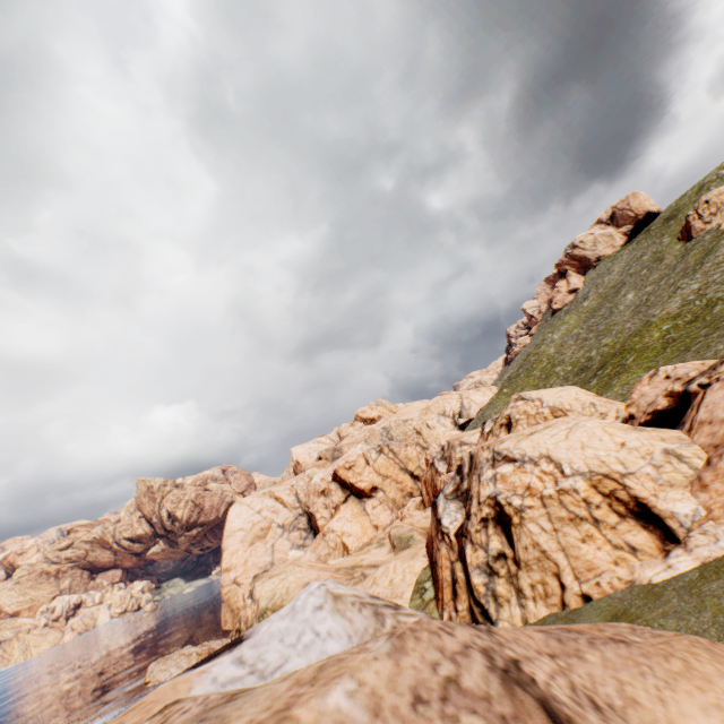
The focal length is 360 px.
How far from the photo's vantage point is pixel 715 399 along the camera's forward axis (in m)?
13.9

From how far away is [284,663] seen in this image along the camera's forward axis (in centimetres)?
611

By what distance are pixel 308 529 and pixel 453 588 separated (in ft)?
201

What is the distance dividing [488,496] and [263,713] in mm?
14979

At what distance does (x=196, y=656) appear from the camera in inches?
1826

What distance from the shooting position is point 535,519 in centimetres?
1431

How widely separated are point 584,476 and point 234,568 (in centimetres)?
7017

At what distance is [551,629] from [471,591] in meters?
11.7

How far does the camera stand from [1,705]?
212ft

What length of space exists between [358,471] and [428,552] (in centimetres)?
4545

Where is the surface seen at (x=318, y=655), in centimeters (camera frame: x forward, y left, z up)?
(633, 76, -513)

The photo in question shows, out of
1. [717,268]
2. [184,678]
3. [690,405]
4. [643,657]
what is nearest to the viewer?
[643,657]

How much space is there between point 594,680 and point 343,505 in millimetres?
65883

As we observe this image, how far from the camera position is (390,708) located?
10.8 ft

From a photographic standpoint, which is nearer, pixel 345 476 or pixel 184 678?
pixel 184 678

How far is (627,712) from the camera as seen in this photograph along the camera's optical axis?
13.5ft

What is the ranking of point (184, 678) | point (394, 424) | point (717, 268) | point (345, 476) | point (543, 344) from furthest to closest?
point (543, 344), point (394, 424), point (345, 476), point (717, 268), point (184, 678)

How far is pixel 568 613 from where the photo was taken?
12219 millimetres

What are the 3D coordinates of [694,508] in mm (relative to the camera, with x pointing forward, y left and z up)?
(11266, -10333, -4559)

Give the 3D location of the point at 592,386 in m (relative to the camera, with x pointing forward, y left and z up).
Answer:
(44.72, -28.44, -3.00)

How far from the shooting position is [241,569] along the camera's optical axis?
66562mm

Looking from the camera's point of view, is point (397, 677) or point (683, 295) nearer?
point (397, 677)

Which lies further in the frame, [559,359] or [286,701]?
[559,359]
